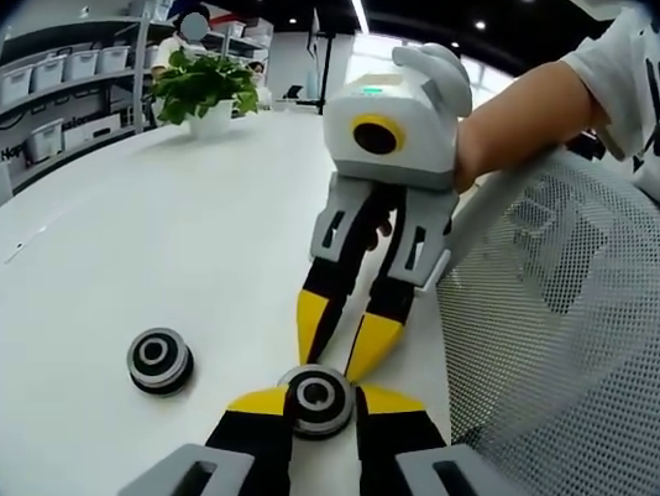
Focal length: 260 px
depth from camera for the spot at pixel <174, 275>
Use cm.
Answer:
20.2
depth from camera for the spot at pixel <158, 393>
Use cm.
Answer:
10.8
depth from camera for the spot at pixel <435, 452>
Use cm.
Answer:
5.2
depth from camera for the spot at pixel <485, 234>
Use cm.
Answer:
25.0
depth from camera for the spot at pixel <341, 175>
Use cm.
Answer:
17.7
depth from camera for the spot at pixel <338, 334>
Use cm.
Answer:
17.7
